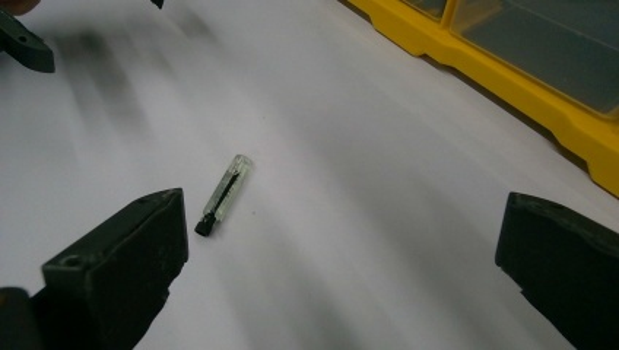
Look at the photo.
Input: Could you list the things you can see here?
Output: Black gripper jaws, a small clear vial, a yellow-framed container, a white surface, and part of another dark gripper-like object
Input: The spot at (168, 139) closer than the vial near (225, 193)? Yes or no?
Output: No.
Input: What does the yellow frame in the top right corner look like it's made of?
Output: Plastic
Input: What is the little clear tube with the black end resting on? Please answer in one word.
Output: Table
